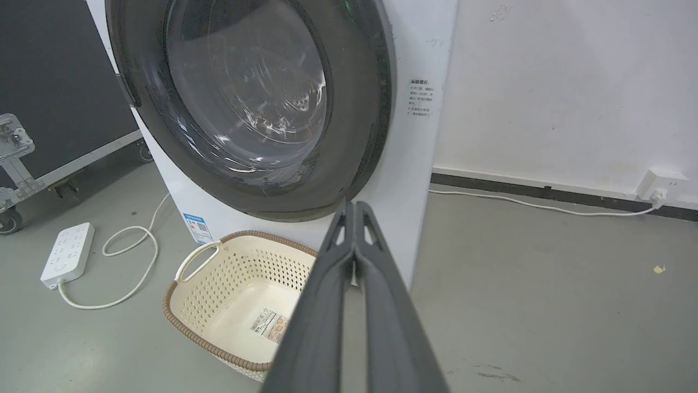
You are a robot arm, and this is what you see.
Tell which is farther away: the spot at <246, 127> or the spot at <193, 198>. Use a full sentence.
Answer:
Measured from the camera, the farther of the spot at <246, 127> and the spot at <193, 198> is the spot at <193, 198>.
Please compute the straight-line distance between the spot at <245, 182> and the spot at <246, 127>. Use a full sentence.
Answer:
The actual distance between the spot at <245, 182> and the spot at <246, 127> is close to 112 mm.
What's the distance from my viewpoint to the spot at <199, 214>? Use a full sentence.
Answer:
The spot at <199, 214> has a depth from the camera of 676 mm.
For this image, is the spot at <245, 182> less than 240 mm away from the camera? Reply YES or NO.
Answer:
NO
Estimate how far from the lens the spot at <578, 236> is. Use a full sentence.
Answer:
Seen from the camera, the spot at <578, 236> lies at a depth of 767 mm.
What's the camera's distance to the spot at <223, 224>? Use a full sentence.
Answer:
From the look of it, the spot at <223, 224> is 664 mm from the camera.
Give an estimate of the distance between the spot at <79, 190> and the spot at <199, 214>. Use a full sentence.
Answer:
The straight-line distance between the spot at <79, 190> and the spot at <199, 214> is 899 mm.
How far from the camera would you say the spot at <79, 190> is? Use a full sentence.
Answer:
The distance between the camera and the spot at <79, 190> comes out to 1109 mm.
